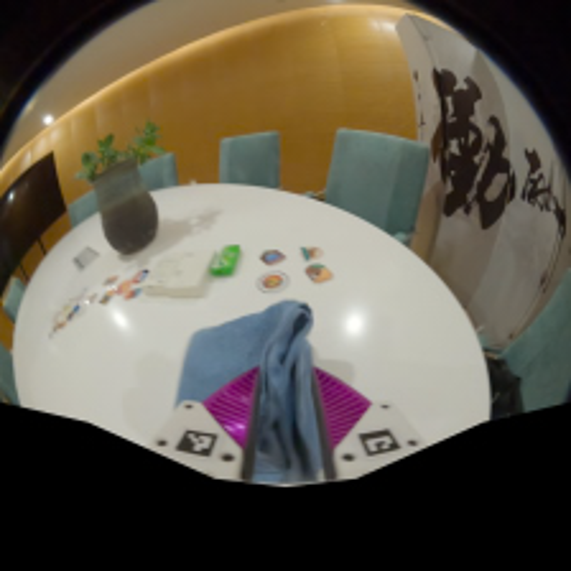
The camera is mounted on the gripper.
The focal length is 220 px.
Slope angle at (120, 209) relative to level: 76°
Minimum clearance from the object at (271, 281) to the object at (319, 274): 4.0 centimeters
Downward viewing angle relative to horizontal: 41°
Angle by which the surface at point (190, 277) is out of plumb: 89°
